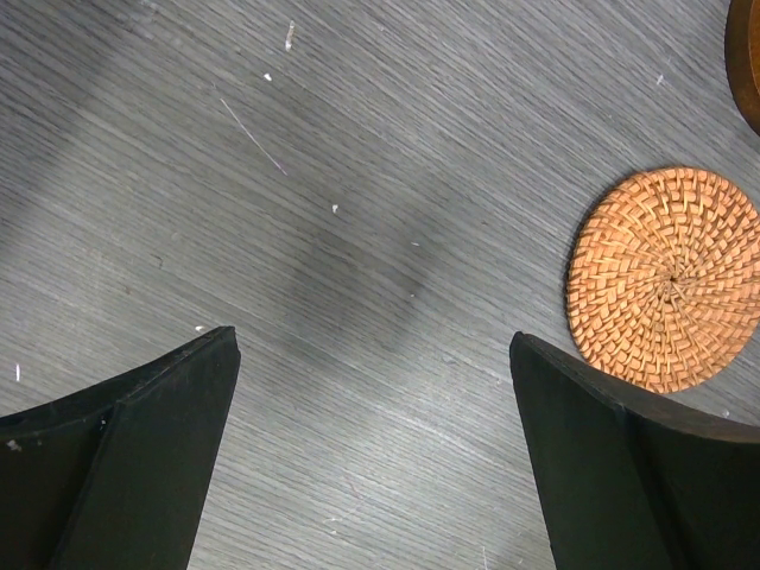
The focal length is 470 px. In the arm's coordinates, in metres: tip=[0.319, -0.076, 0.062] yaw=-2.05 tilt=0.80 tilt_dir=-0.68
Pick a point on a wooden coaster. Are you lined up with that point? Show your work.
Wooden coaster: pixel (663, 279)
Spot straight below the gripper: (351, 314)
Offset right in the picture ≈ 0.143 m
Offset up in the picture ≈ 0.015 m
Picture right, in the arm's axes = (cos(yaw), sin(yaw)) = (cos(-2.05), sin(-2.05)) = (-0.461, -0.887)
Picture up, in the arm's axes = (-sin(yaw), cos(yaw)) = (0.887, -0.461)
Move = offset right × picture right + offset up × picture up = 0.143 × (-0.461, -0.887) + 0.015 × (0.887, -0.461) = (-0.053, -0.134) m
Goal = tip + move = (0.319, -0.076) + (-0.053, -0.134) = (0.266, -0.210) m
Distance to move = √((-0.053)² + (-0.134)²) = 0.144 m
Lined up (within 0.02 m)? 0.144 ≥ 0.02, so no
